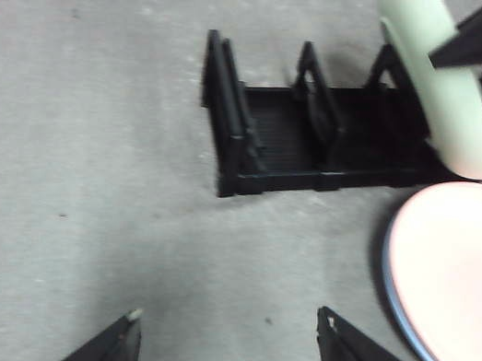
To be in line with the pink plate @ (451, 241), the fingertips should slide 0.202 m to the right.
The distance between the lens and the pink plate is 0.386 m.
